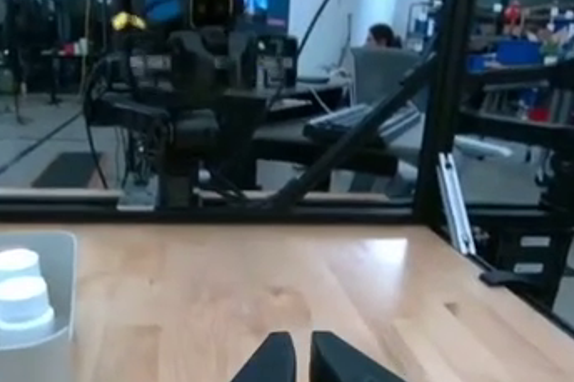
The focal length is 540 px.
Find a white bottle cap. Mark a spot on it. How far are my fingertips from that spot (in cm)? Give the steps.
Where the fingertips would meet: pixel (298, 348), depth ≈ 11.0 cm
White bottle cap: pixel (19, 296), depth ≈ 36.9 cm
Ahead = object depth - fingertip depth = 36.9 - 11.0 = 25.9 cm
Right of the fingertips ≈ -16.7 cm
Down from the fingertips ≈ 0.9 cm
Distance = √(ahead² + right² + down²) = √(25.9² + (-16.7)² + 0.9²) = 30.8 cm
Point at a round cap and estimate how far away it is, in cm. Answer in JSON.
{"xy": [12, 264], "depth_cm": 40.8}
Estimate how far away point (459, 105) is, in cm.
73.7
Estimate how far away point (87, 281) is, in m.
0.564
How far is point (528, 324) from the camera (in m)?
0.515
